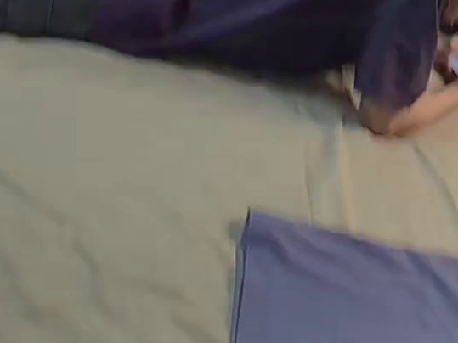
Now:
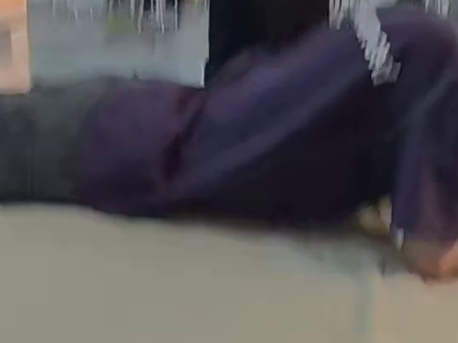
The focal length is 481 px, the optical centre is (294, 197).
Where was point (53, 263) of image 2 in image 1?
[78, 89]
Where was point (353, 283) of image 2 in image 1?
[321, 128]
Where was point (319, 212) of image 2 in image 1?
[296, 70]
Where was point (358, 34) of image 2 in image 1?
out of view
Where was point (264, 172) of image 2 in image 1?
[259, 31]
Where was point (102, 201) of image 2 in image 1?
[114, 39]
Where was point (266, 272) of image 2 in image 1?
[255, 111]
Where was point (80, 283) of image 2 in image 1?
[105, 107]
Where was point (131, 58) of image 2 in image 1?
out of view
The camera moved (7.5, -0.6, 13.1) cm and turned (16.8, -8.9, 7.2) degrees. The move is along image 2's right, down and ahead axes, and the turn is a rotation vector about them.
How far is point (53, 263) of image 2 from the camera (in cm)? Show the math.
Match in image 1: (78, 89)
Lens distortion: too large to triangulate
Depth by eye ≈ 47.5 cm
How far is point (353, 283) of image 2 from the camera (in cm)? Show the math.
Match in image 1: (321, 128)
Lens distortion: small
Without the rotation = (321, 128) rotated by (-16.8, 8.9, -7.2) degrees = (397, 262)
Shift in x = 397 − 353 = 44 px
Pixels from centre = 397 − 294 = 103 px
Depth = (focal length × move right − pixels from centre × move ahead) ÷ shift = (481 × 7.5 − 103 × 13.1) ÷ 44 = (3607.5 − 1349.3) ÷ 44 = 2258.2 ÷ 44 = 51.3 cm
